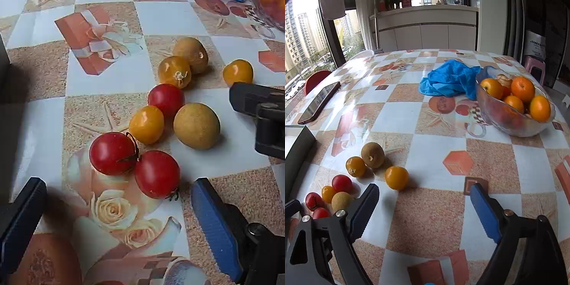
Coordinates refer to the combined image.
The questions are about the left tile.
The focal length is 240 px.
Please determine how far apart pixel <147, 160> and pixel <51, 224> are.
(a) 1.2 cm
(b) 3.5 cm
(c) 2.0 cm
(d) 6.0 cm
(d)
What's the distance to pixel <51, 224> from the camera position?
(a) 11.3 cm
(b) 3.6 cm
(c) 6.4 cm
(a)
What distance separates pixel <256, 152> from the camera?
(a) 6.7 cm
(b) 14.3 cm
(b)
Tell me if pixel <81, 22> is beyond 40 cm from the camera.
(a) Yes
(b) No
(b)
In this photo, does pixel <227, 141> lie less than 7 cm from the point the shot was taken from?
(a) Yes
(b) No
(b)
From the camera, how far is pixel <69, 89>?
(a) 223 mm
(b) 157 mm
(b)
